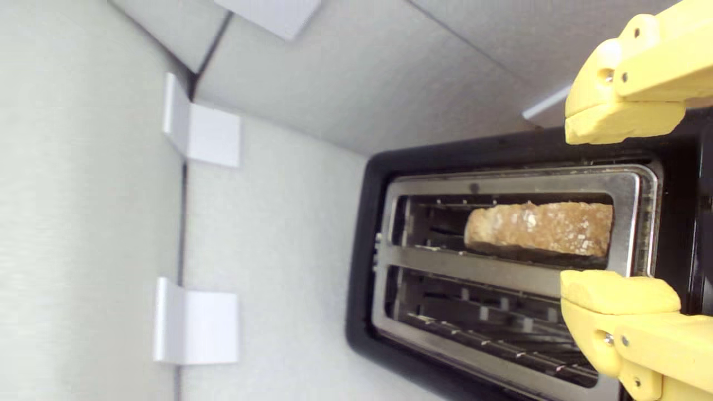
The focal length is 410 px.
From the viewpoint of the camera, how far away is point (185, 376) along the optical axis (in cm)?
40.0

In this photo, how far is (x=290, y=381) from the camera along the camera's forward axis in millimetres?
456

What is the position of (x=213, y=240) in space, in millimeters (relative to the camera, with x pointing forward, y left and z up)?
(446, 143, -31)

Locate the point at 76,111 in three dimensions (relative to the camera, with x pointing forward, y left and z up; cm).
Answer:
(31.0, 20.1, 7.6)

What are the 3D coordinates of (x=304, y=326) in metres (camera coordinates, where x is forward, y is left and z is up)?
(0.479, 0.047, -0.133)

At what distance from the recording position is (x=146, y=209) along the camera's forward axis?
1.228 feet

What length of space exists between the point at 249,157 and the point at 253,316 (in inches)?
7.31

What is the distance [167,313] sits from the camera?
380 mm

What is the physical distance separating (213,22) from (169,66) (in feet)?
0.27

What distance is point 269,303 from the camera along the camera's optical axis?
0.47 meters

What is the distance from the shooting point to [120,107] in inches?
14.03

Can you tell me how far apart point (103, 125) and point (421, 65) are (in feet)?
1.02

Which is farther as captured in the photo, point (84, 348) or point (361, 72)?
point (361, 72)

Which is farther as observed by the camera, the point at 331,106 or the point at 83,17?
the point at 331,106

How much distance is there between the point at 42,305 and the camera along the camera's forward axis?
264 mm

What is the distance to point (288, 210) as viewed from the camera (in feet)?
1.66

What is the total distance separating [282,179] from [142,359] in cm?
25.1

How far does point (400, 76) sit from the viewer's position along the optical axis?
45.4 cm

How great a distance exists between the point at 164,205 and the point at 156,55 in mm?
150

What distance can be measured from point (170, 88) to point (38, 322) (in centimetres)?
25.7

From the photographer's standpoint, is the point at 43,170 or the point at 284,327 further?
the point at 284,327
